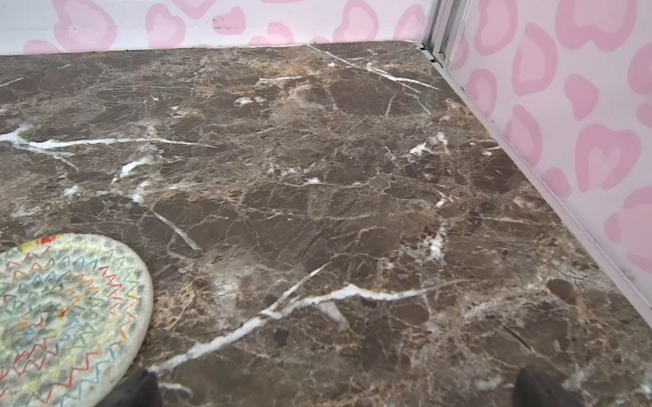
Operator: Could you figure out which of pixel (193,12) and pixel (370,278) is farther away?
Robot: Pixel (193,12) is deeper.
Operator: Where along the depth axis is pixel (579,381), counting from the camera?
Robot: It's 191 mm away.
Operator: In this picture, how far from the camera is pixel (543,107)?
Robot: 352 mm or so.
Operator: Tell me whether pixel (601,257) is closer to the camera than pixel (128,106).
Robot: yes
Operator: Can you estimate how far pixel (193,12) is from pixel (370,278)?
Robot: I get 339 mm.
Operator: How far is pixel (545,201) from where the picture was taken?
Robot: Somewhere near 273 mm.
